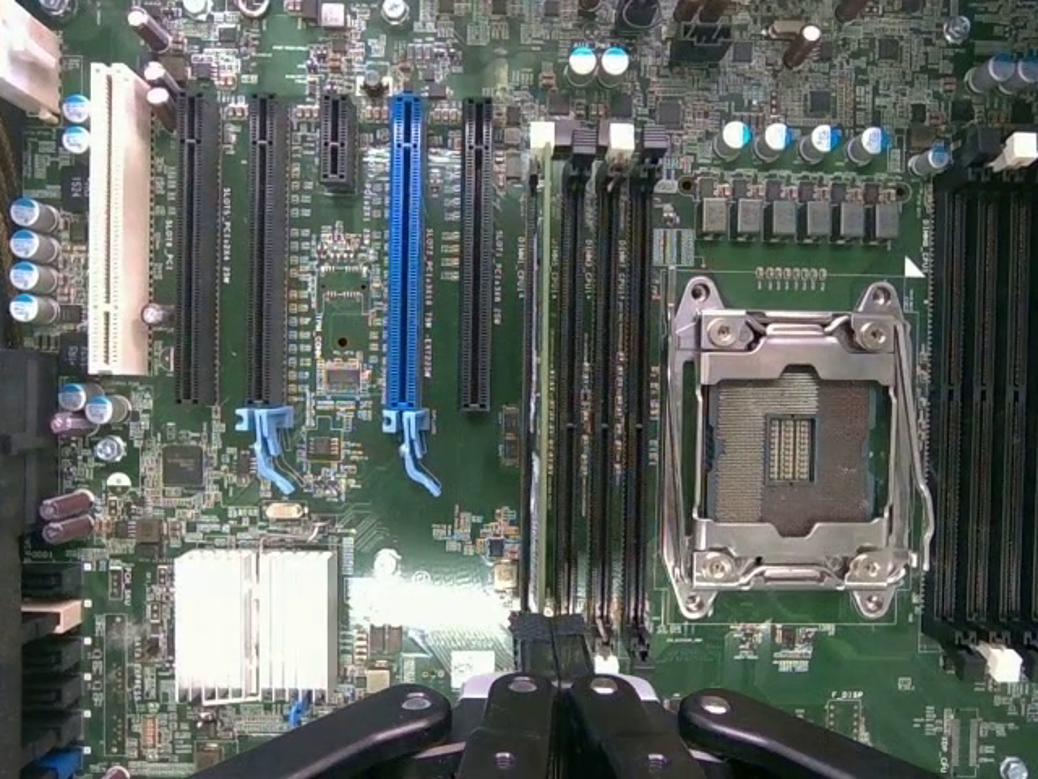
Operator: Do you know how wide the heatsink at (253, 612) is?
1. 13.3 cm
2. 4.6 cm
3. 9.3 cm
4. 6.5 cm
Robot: 2
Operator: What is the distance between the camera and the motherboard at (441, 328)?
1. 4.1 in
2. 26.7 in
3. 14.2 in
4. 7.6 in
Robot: 4
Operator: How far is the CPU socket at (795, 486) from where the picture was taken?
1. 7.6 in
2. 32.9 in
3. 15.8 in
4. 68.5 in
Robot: 1
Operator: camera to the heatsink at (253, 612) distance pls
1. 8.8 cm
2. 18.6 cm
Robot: 2
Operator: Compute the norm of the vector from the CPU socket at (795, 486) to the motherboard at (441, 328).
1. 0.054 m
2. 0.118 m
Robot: 2
